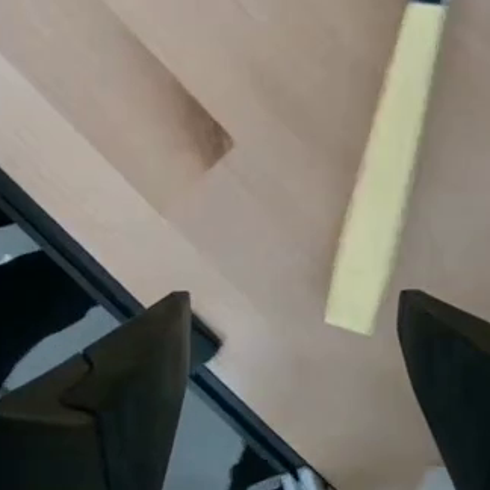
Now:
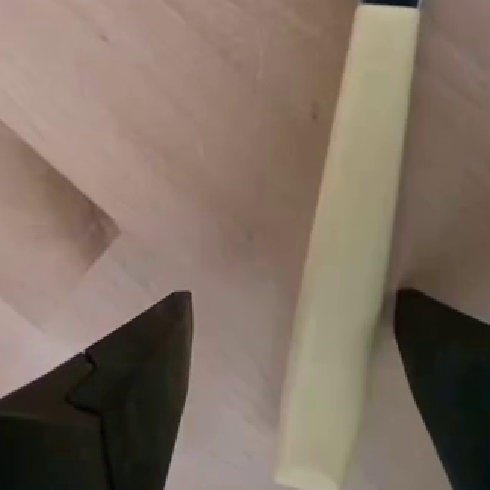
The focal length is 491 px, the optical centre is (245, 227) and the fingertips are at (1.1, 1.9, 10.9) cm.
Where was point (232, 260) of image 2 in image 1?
[306, 173]
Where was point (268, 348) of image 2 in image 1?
[324, 234]
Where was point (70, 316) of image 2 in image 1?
[187, 208]
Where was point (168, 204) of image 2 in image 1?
[270, 129]
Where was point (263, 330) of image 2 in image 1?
[322, 218]
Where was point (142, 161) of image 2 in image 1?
[258, 98]
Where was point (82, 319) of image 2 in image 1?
[197, 211]
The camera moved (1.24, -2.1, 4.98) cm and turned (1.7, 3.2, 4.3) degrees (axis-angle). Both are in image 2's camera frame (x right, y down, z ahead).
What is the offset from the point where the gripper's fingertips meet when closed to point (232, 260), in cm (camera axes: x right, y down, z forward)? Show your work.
Match in image 1: (306, 173)
Lens distortion: small
With the camera's turn undone = (306, 173) rotated by (-1.7, -3.2, -4.3) degrees = (275, 185)
Parallax in y = 185 - 260 = -75 px
Pixels from centre = 185 - 227 = -42 px
Depth = (focal length · move down - pixels from centre · move ahead) / parallax = (491 · (-2.1) - (-42) · 4.98) / (-75) = (-1031.1 - (-209.16)) / (-75) = -821.94 / (-75) = 11.0 cm
Right of the camera = (x - centre x) · depth / focal length = (232 - 245) · 11.0 / 491 = -0.3 cm
Down from the camera = (y - centre y) · depth / focal length = (260 - 227) · 11.0 / 491 = 0.7 cm
From the fingertips = (right, down, depth) - fingertips = (-0.3, 0.7, 11.0) - (1.1, 1.9, 10.9) = (-1.4, -1.2, 0.1) cm
If I closed now, would that point be between the fingertips? maybe
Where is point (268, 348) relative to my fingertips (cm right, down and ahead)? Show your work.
Match in image 1: (324, 234)
Lens distortion: small
With the camera's turn undone = (324, 234) rotated by (-1.7, -3.2, -4.3) degrees = (297, 244)
Parallax in y = 244 - 348 = -104 px
Pixels from centre = 244 - 227 = 17 px
Depth = (focal length · move down - pixels from centre · move ahead) / parallax = (491 · (-2.1) - 17 · 4.98) / (-104) = (-1031.1 - 84.66) / (-104) = -1115.76 / (-104) = 10.7 cm
Right of the camera = (x - centre x) · depth / focal length = (268 - 245) · 10.7 / 491 = 0.5 cm
Down from the camera = (y - centre y) · depth / focal length = (348 - 227) · 10.7 / 491 = 2.6 cm
From the fingertips = (right, down, depth) - fingertips = (0.5, 2.6, 10.7) - (1.1, 1.9, 10.9) = (-0.6, 0.7, -0.2) cm
If I closed now, would that point be between the fingertips? yes
